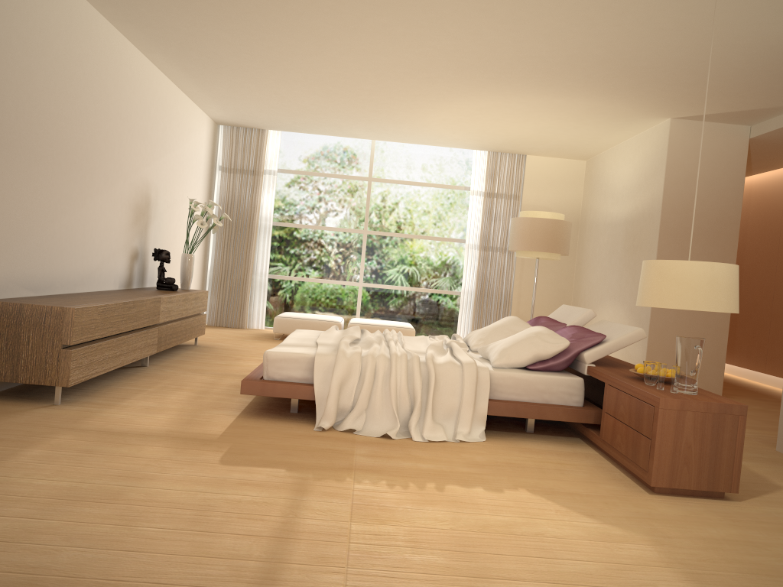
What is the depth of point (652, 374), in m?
4.11
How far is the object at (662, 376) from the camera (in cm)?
400.8
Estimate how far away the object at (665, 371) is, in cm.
440.4
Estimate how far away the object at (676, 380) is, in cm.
392.1
